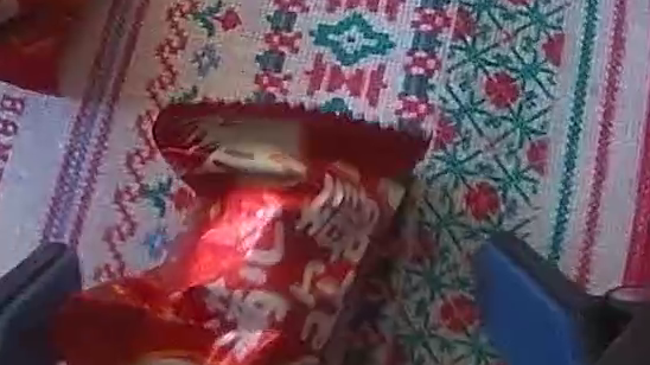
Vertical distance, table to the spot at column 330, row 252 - 37 millimeters
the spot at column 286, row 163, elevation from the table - 39 millimeters
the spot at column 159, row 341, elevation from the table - 43 millimeters
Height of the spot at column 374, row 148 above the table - 33 millimeters
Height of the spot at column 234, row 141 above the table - 39 millimeters
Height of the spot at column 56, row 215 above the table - 0 millimeters
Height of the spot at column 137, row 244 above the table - 0 millimeters
